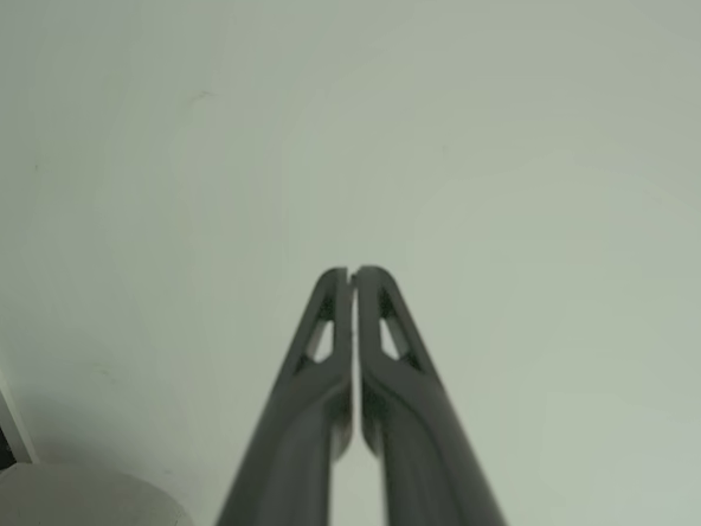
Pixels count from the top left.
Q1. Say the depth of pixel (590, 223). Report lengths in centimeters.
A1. 62.0 cm

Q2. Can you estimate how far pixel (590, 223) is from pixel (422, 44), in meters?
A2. 0.266 m

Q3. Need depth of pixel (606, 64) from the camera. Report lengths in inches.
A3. 20.8 in

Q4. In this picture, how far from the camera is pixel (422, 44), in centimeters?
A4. 52.0 cm

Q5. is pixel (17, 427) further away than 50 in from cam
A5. no

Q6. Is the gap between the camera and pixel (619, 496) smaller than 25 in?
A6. no

